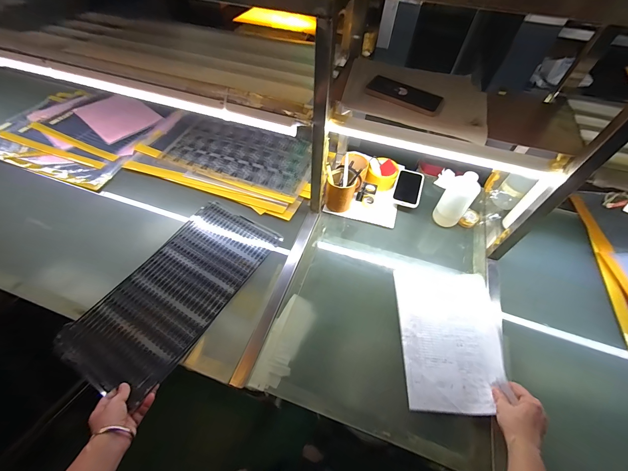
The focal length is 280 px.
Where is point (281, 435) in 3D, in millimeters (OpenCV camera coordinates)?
(-142, 886, 1218)

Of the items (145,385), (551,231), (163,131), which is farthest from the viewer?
(163,131)

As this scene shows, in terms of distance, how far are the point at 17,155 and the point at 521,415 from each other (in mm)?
1610

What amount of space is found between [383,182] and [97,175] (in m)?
0.96

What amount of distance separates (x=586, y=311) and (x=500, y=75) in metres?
1.36

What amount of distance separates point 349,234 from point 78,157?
100.6 centimetres

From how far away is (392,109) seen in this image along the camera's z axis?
609mm

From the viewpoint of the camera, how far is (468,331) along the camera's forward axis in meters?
0.63

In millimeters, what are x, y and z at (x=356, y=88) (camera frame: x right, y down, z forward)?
(98, -335, 627)

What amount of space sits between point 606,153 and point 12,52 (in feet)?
4.97

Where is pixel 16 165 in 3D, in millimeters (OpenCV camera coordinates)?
(-1031, -243, 952)

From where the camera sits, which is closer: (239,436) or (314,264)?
(314,264)

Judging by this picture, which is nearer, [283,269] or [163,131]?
[283,269]

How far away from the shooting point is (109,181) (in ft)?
3.02

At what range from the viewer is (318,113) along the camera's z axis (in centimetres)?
57.1

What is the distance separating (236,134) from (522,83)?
156.6cm

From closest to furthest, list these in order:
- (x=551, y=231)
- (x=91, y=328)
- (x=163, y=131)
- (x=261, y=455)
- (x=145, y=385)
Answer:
(x=145, y=385), (x=91, y=328), (x=551, y=231), (x=163, y=131), (x=261, y=455)

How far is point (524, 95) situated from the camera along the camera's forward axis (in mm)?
1522

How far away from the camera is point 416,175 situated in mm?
905

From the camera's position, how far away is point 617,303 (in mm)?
702

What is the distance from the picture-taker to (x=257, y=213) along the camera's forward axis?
2.712 feet

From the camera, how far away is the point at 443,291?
688 millimetres

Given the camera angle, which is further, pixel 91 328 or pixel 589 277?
pixel 589 277
